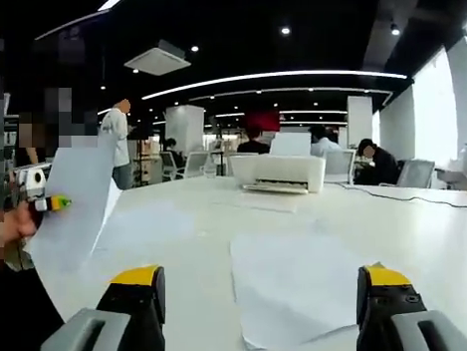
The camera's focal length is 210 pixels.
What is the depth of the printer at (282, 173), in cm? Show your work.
True size ≈ 40.4 cm
Edge pixels: (233, 172), (323, 175)
Size in pixels = √((323 − 233)² + (175 − 172)²) = 90 px
Distance from the camera = focal length × true size ÷ size in pixels = 210 × 40.4 ÷ 90 = 94.3 cm
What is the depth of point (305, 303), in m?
0.21
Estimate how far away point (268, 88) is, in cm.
494.8
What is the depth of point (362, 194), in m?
0.80
